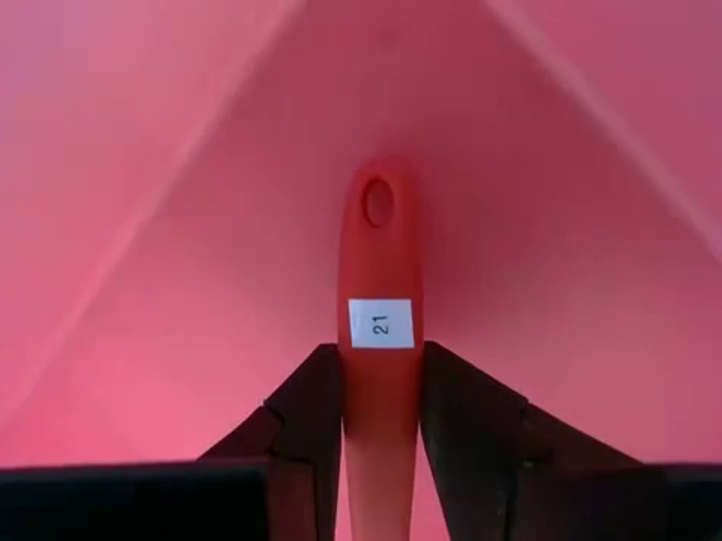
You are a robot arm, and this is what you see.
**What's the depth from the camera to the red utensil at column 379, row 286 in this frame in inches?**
3.8 in

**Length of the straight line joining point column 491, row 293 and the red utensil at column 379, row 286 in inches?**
1.3 in

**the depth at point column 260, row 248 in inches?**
4.7 in

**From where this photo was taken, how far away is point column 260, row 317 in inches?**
5.0 in

